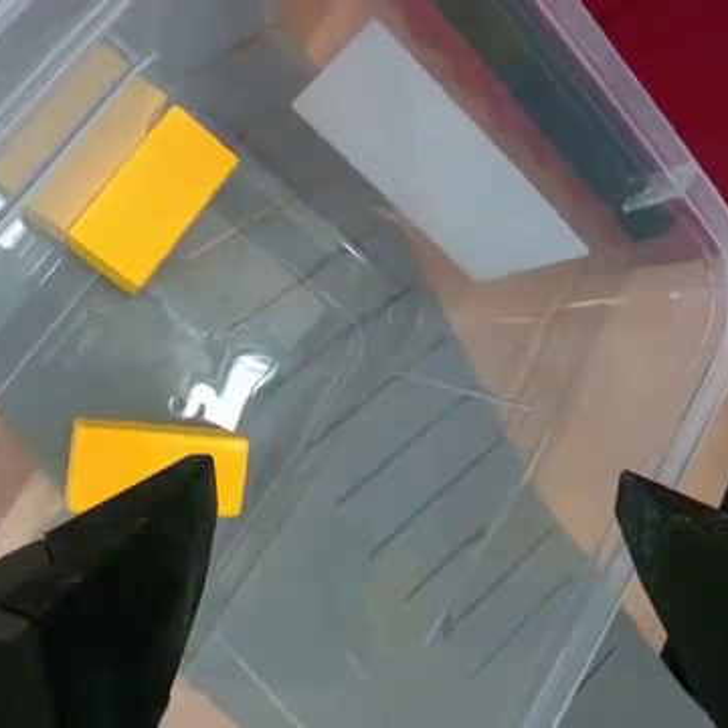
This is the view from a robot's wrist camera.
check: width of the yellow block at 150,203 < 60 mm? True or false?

true

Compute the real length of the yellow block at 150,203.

63 mm

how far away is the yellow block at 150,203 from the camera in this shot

227 mm

